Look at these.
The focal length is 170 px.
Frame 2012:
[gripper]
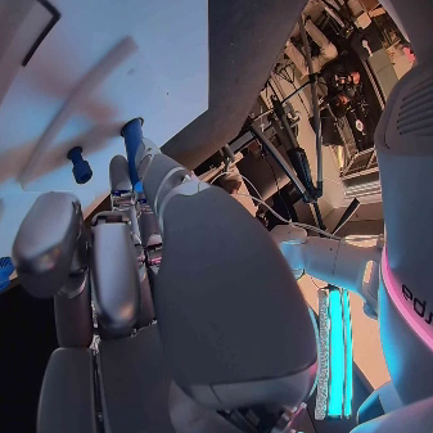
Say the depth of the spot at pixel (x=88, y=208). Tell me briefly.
Depth: 8.0 inches.
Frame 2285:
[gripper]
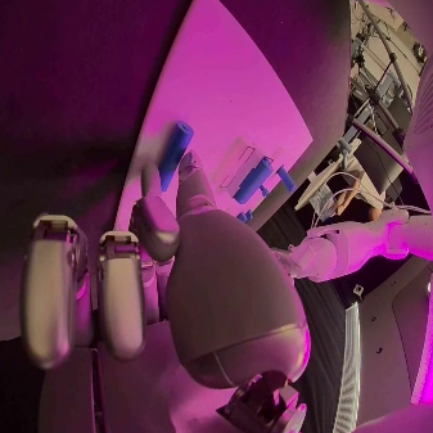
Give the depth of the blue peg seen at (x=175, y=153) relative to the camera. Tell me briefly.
Somewhere near 4.7 inches.
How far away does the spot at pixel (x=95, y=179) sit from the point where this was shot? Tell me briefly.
Depth: 4.2 inches.
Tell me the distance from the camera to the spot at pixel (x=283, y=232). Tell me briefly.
Its depth is about 80.2 inches.
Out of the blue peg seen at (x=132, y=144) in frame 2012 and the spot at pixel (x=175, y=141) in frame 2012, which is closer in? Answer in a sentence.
The closer one is the blue peg seen at (x=132, y=144) in frame 2012.
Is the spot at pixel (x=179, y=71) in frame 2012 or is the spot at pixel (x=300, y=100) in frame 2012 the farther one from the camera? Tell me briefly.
The spot at pixel (x=300, y=100) in frame 2012, by depth.
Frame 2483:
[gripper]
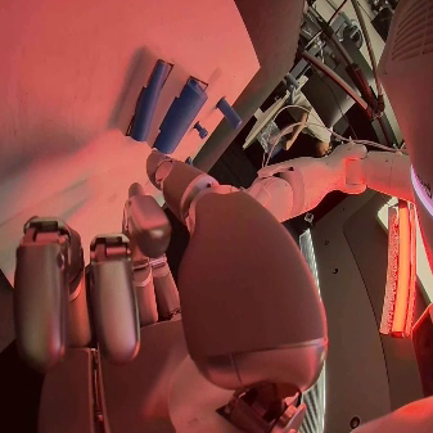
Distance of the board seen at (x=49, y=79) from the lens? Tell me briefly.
Roughly 1.8 inches from the viewpoint.
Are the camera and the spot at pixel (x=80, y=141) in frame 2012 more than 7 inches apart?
No.
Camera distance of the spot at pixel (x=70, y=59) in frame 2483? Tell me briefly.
Somewhere near 1.9 inches.
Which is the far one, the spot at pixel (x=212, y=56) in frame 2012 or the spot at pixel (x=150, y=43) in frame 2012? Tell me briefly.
The spot at pixel (x=212, y=56) in frame 2012, by depth.
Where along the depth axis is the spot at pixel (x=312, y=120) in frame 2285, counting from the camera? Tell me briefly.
Roughly 11.2 inches.
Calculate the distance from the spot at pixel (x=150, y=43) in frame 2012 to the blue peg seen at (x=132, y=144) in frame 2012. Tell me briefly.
approx 2.4 inches
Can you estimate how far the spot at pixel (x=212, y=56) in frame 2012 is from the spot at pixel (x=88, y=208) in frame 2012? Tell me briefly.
Best guess: 8.8 inches.
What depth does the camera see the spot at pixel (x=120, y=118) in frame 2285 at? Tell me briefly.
3.6 inches, roughly.
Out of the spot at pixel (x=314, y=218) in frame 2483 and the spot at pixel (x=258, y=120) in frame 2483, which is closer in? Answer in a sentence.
It looks like the spot at pixel (x=258, y=120) in frame 2483 is nearer.
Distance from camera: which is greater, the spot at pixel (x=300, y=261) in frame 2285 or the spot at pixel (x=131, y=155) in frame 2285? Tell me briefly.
It would be the spot at pixel (x=300, y=261) in frame 2285.
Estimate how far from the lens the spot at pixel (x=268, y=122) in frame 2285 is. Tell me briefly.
That's 7.7 inches.
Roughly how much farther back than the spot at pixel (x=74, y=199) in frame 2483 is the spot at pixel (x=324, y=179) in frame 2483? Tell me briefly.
About 11.2 inches further away.
